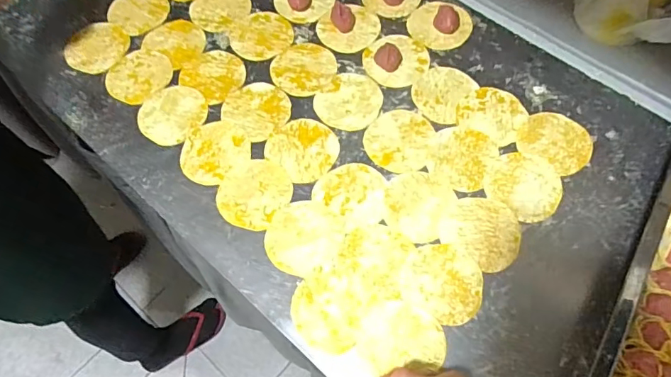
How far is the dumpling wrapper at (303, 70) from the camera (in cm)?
62.4
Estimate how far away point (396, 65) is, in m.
0.605
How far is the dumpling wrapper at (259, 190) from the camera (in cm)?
54.6
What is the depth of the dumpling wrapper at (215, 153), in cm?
57.3
